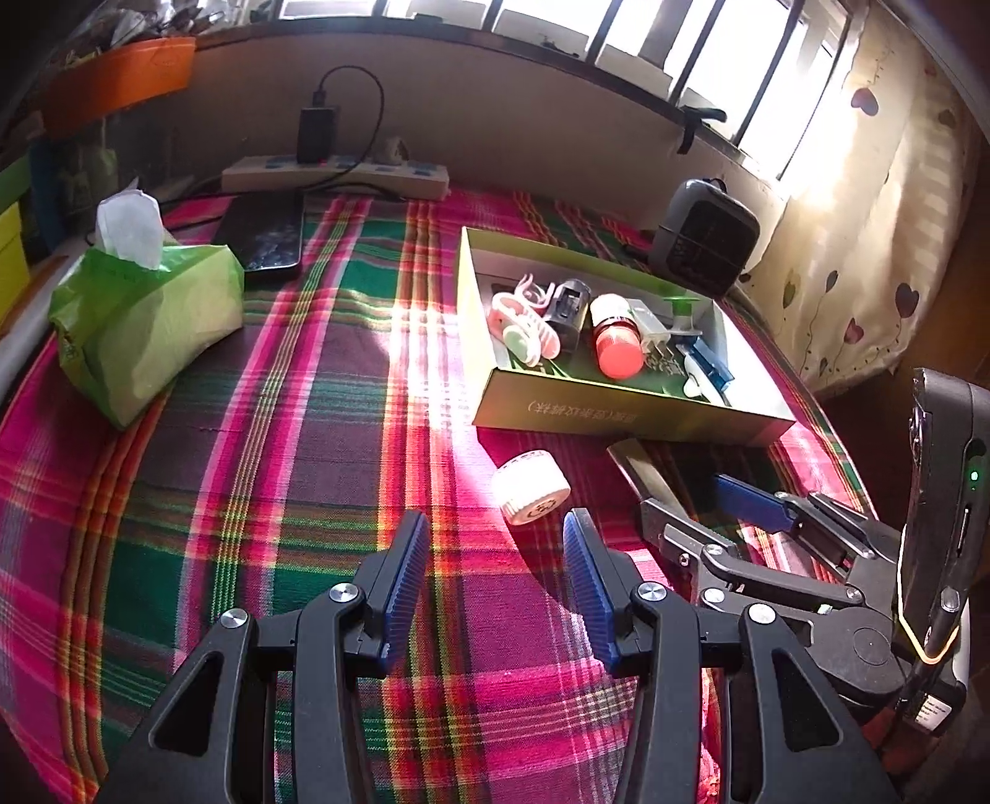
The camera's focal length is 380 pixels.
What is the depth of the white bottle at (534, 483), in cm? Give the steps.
Physical size ≈ 2.7 cm
Edge pixels: (496, 504), (560, 470)
Size in the image = √((560 - 496)² + (504 - 470)²) = 72 px
Distance from the camera = focal length × physical size / size in the image = 380 × 2.7 / 72 = 14.2 cm
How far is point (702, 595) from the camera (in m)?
0.094
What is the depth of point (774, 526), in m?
0.151
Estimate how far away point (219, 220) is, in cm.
23.7
